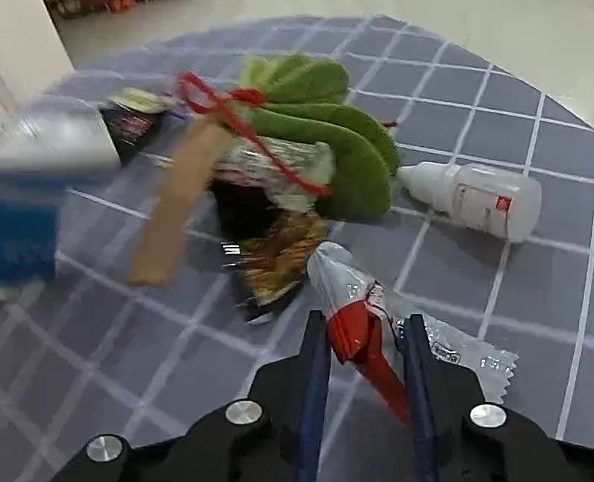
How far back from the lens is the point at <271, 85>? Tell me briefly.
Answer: I'd estimate 0.184 meters.
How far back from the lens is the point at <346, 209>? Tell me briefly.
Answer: I'd estimate 0.179 meters.
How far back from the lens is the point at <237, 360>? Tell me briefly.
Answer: I'd estimate 0.154 meters.
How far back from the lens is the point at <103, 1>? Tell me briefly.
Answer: I'd estimate 2.818 meters.
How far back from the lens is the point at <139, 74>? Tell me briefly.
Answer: I'd estimate 0.323 meters.
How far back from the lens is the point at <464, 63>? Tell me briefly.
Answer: I'd estimate 0.238 meters.
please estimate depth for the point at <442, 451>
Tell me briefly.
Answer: About 0.073 meters.
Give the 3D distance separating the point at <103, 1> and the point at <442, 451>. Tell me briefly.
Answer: They're about 3.576 meters apart.
